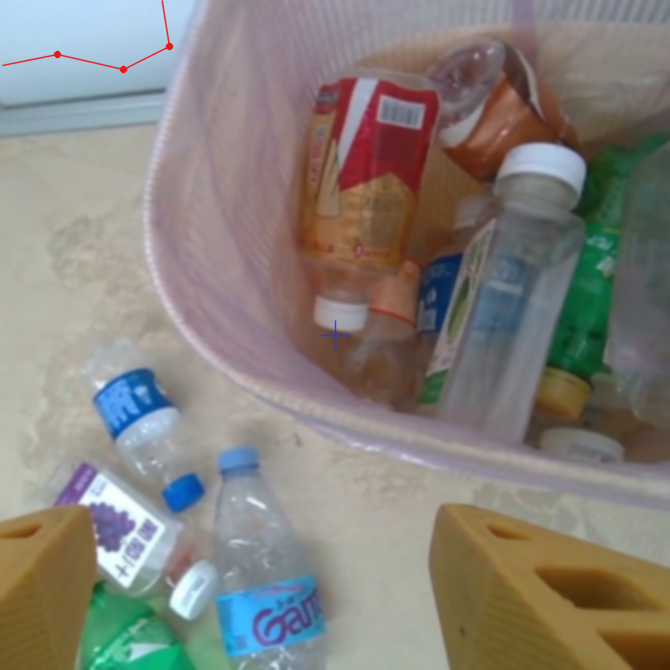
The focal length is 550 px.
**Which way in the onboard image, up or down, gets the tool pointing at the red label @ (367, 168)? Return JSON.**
{"value": "up"}

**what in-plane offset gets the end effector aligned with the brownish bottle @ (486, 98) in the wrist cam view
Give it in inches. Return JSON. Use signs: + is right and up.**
{"right_in": 4.3, "up_in": 2.1}

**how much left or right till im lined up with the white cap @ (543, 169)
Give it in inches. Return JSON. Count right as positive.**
{"right_in": 5.2}

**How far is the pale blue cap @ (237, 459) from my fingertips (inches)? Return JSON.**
{"value_in": 12.8}

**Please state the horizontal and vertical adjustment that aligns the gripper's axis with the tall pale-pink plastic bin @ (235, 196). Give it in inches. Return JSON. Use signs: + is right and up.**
{"right_in": -0.5, "up_in": 0.8}

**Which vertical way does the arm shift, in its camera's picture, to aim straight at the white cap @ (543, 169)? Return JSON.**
{"value": "up"}

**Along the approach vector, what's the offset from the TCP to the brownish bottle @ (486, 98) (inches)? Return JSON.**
{"value_in": 9.0}

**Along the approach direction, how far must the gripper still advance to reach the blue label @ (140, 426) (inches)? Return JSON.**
{"value_in": 11.0}

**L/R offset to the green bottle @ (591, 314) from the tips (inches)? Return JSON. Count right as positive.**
{"right_in": 6.3}

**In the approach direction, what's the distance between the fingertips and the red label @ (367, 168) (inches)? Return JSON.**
{"value_in": 8.1}

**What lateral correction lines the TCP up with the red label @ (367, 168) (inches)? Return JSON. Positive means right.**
{"right_in": 1.9}

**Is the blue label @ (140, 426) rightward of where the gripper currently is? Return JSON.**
{"value": false}

